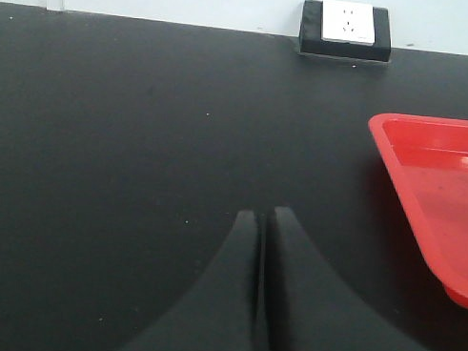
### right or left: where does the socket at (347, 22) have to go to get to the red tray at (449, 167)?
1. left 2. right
2

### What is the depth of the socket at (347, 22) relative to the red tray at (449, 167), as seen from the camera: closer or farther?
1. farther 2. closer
1

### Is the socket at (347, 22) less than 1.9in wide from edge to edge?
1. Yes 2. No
2

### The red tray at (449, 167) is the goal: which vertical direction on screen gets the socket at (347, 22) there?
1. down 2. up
1

